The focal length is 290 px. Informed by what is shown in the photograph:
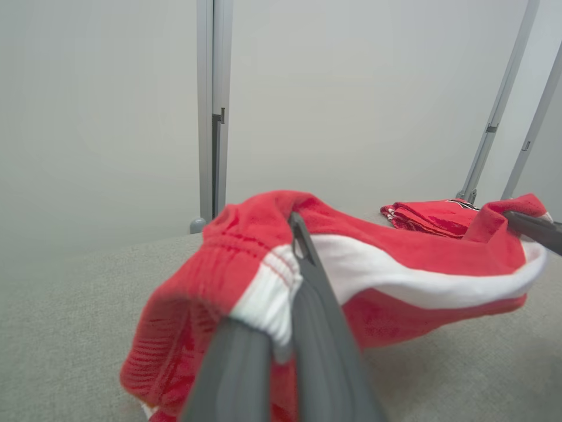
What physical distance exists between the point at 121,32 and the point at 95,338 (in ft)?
1.646

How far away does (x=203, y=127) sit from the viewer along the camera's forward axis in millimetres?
628

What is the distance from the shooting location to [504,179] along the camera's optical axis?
1.102 m

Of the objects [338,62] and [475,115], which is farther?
[475,115]

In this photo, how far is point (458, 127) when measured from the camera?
1.011 metres

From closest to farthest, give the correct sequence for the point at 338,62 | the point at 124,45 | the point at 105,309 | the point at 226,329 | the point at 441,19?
the point at 226,329
the point at 105,309
the point at 124,45
the point at 338,62
the point at 441,19

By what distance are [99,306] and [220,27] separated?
1.753ft

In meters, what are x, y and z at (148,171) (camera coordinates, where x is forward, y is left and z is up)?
(0.613, 0.282, 0.085)

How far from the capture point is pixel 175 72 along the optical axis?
0.553 m

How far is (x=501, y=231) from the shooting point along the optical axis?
0.648ft

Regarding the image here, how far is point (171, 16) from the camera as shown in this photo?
510 mm

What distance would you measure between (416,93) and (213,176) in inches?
25.87

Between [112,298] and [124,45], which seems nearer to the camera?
[112,298]

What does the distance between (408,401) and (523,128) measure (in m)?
1.217

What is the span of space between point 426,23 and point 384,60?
0.165 meters

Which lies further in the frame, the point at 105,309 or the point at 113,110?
the point at 113,110

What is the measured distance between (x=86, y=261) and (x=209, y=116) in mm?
393

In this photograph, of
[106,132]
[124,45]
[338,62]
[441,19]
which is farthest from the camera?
[441,19]

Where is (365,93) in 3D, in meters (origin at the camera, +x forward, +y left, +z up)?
(0.773, -0.233, 0.324)

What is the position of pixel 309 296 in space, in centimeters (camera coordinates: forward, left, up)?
(6.9, -0.7, -2.0)

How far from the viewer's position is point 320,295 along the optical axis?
2.71 inches

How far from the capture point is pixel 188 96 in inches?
22.93

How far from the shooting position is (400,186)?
1.010 meters
